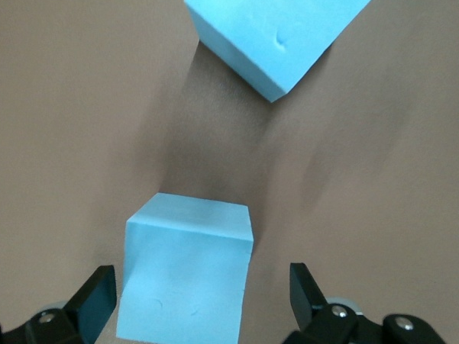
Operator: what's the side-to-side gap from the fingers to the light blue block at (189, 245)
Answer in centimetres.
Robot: My estimate is 0.5 cm left.
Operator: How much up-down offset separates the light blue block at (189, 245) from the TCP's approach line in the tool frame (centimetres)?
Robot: Just 2.4 cm up.
